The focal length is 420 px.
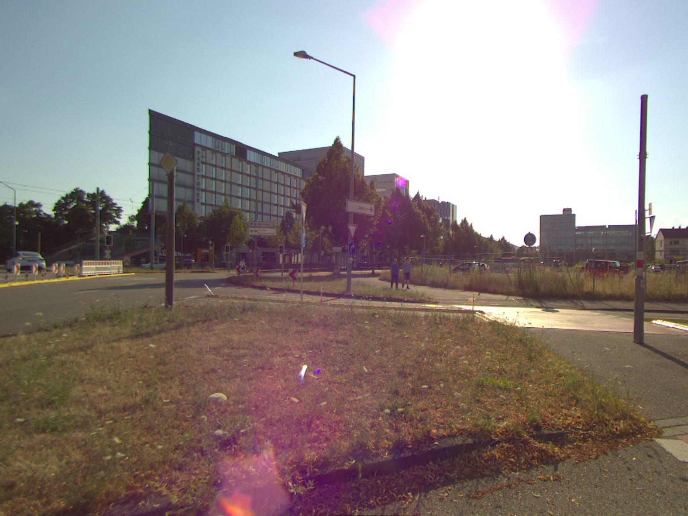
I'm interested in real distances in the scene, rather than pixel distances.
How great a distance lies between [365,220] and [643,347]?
3846 centimetres

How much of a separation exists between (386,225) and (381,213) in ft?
6.99

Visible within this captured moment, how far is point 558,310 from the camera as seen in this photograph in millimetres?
12148

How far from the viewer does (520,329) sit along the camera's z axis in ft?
24.6

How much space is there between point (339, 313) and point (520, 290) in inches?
488

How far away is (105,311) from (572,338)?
30.5 ft

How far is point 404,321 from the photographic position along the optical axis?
8376 mm

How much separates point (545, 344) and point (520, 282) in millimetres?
12788

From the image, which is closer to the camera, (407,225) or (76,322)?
(76,322)

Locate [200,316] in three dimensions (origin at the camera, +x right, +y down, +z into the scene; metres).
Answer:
(-2.88, 1.13, 8.70)

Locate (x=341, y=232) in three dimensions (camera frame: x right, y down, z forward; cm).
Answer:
(-20, -255, 4470)

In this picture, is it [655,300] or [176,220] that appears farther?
[176,220]

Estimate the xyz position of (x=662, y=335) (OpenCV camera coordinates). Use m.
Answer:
(6.26, 1.46, 7.99)

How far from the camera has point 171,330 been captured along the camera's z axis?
7.16 m

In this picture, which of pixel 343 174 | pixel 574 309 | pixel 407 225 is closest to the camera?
pixel 574 309

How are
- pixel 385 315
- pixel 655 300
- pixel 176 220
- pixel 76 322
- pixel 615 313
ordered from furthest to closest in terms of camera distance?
1. pixel 176 220
2. pixel 655 300
3. pixel 615 313
4. pixel 385 315
5. pixel 76 322

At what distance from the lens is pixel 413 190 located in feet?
246

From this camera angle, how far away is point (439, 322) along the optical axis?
8.45 m

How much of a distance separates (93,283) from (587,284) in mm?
20726

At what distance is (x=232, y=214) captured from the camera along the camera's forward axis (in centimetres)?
6862

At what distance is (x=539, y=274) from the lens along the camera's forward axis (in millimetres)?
18935

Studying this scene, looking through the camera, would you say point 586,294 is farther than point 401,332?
Yes

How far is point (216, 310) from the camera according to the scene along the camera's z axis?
8805 millimetres
